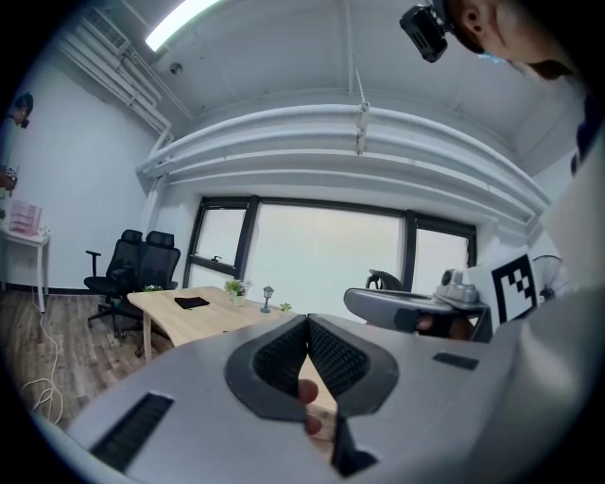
**Question:** Along the viewing direction, how far away is the point at (317, 168)?
**Answer:** Its depth is about 1.17 meters.

**Question:** Which would the camera see as farther away: the plant at (232, 287) or the point at (268, 274)?
**Answer:** Probably the point at (268, 274).

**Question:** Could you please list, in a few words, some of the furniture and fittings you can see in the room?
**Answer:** Desk, office chairs, windows, pipes, ceiling light

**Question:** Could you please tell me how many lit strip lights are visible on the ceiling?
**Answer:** There is one lit strip light visible on the ceiling.

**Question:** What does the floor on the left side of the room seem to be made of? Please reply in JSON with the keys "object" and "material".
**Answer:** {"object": "floor", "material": "wood or wood-effect planks"}

**Question:** In the actual world, the plant at (232, 287) is how far from the point at (268, 274)?
**Answer:** I'd say 0.57 meters.

